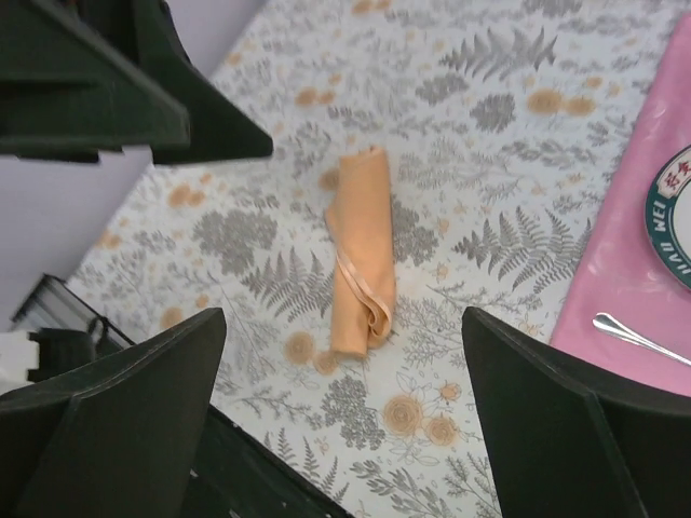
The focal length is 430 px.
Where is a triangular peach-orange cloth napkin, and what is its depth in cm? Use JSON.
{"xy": [358, 215], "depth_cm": 51.6}
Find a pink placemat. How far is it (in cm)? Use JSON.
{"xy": [622, 281], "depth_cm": 40.3}
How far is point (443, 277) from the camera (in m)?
0.48
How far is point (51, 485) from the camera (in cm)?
6.4
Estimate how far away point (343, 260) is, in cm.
49.9
